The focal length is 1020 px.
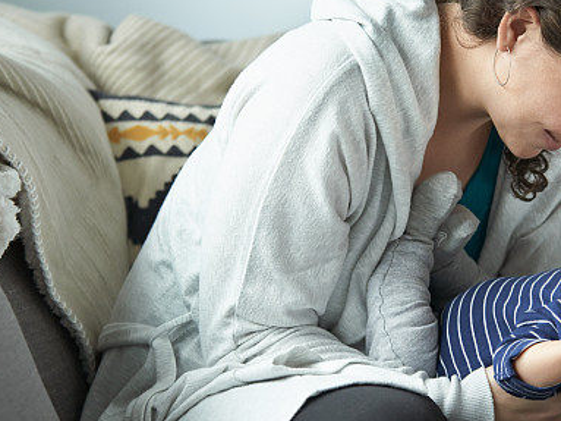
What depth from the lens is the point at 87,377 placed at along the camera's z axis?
1.27 metres

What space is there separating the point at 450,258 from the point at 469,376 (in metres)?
0.25

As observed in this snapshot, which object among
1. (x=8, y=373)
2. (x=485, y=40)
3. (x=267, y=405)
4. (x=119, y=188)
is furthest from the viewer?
(x=119, y=188)

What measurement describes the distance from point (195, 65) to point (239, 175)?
609mm

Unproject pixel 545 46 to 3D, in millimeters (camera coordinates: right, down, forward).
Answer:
(303, -187, 1154)

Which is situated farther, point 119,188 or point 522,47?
point 119,188

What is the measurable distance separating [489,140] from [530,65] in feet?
0.78

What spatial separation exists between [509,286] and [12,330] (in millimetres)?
595

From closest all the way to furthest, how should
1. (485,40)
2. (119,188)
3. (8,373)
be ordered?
(8,373) < (485,40) < (119,188)

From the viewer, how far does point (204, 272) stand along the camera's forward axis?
117 centimetres

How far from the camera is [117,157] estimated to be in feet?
5.16

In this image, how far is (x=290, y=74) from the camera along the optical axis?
118 centimetres

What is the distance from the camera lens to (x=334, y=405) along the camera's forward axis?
39.9 inches

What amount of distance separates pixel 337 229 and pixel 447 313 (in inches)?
8.4

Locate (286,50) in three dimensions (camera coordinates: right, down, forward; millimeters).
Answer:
(7, -190, 1218)

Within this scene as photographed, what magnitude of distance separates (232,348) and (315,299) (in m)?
0.11

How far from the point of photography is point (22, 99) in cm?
134

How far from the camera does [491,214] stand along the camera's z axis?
4.64 feet

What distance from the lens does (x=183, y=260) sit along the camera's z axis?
1264 millimetres

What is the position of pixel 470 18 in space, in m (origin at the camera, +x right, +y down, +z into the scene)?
(0.23, -0.23, 1.22)

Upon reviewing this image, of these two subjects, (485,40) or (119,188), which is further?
(119,188)

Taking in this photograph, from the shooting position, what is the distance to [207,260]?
1.16 m

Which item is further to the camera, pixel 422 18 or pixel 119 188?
pixel 119 188
